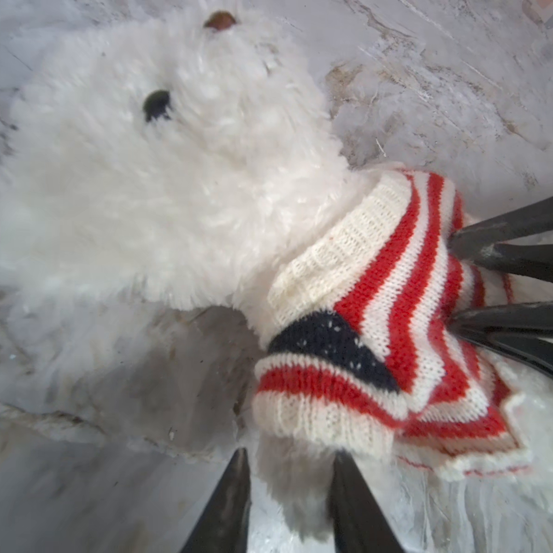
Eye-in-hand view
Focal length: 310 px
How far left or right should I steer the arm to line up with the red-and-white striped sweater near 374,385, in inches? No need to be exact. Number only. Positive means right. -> 1
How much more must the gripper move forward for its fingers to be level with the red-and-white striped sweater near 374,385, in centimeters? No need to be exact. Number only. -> 1
